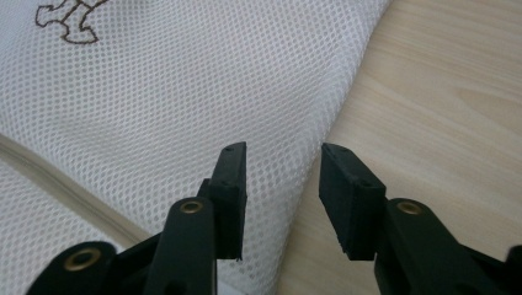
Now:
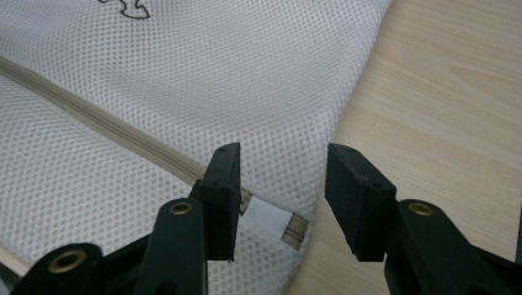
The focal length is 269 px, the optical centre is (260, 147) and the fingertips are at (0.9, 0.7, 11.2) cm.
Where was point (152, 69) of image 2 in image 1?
[100, 105]
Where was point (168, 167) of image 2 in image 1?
[109, 231]
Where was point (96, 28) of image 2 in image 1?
[34, 60]
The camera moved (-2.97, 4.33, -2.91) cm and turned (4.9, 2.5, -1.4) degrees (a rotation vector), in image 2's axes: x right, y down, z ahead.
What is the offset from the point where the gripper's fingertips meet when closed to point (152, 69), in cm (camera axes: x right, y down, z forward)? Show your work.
In image 1: (100, 105)
Lens distortion: small
Corrected for the turn = (100, 105) rotated by (-4.9, -2.5, 1.4) degrees = (86, 123)
Parallax in x = 86 - 152 = -66 px
Pixels from centre = 86 - 260 = -174 px
Depth = (focal length * move right - pixels from centre * move ahead) / parallax = (269 * (-2.97) - (-174) * (-2.91)) / (-66) = (-798.93 - 506.34) / (-66) = -1305.27 / (-66) = 19.8 cm
Right of the camera = (x - centre x) * depth / focal length = (152 - 260) * 19.8 / 269 = -7.9 cm
Down from the camera = (y - centre y) * depth / focal length = (69 - 147) * 19.8 / 269 = -5.7 cm
Offset = (right, down, depth) - fingertips = (-7.9, -5.7, 19.8) - (0.9, 0.7, 11.2) = (-8.8, -6.4, 8.6) cm
Would the fingertips close on that exact spot? no
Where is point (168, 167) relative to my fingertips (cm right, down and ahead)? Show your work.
In image 1: (109, 231)
Lens distortion: small
Corrected for the turn = (109, 231) rotated by (-4.9, -2.5, 1.4) degrees = (86, 256)
Parallax in y = 256 - 167 = 89 px
Pixels from centre = 256 - 147 = 109 px
Depth = (focal length * move down - pixels from centre * move ahead) / parallax = (269 * 4.33 - 109 * (-2.91)) / 89 = (1164.77 - (-317.19)) / 89 = 1481.96 / 89 = 16.7 cm
Right of the camera = (x - centre x) * depth / focal length = (168 - 260) * 16.7 / 269 = -5.7 cm
Down from the camera = (y - centre y) * depth / focal length = (167 - 147) * 16.7 / 269 = 1.2 cm
Offset = (right, down, depth) - fingertips = (-5.7, 1.2, 16.7) - (0.9, 0.7, 11.2) = (-6.6, 0.5, 5.5) cm
Would the fingertips close on that exact spot? no
